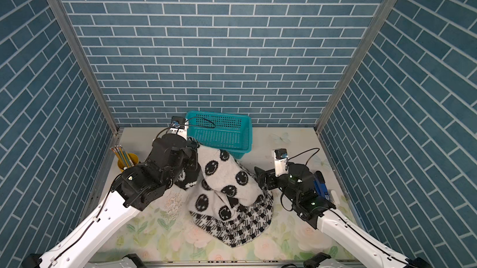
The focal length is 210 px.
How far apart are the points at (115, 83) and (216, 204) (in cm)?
75.4
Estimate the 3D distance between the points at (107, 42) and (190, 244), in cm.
89.3
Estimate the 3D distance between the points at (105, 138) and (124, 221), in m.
0.869
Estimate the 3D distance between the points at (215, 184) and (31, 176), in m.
0.600
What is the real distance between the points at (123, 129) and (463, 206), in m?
1.360
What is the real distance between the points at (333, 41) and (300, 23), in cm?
17.2
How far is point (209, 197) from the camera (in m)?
0.854
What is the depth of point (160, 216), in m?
0.902
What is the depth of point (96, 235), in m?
0.397
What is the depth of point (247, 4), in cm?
78.1
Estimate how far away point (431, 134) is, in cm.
63.9
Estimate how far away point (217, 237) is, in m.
0.813
